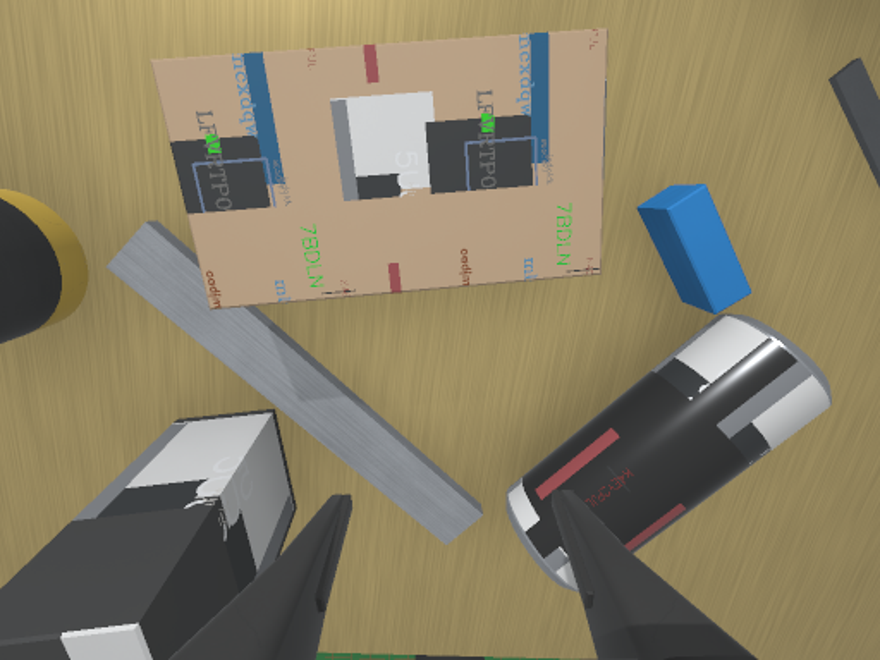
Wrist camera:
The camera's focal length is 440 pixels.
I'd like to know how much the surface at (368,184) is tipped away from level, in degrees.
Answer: 0 deg
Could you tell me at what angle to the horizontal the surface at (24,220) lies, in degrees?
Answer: 89 deg
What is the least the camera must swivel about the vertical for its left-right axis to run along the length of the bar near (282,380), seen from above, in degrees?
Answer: 46 deg
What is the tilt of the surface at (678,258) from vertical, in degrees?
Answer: 0 deg
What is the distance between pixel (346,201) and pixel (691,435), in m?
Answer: 0.154 metres
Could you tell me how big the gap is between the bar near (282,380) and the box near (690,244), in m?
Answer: 0.141 metres
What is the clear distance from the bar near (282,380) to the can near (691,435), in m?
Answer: 0.016 metres
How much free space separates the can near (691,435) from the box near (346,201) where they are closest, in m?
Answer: 0.063 metres
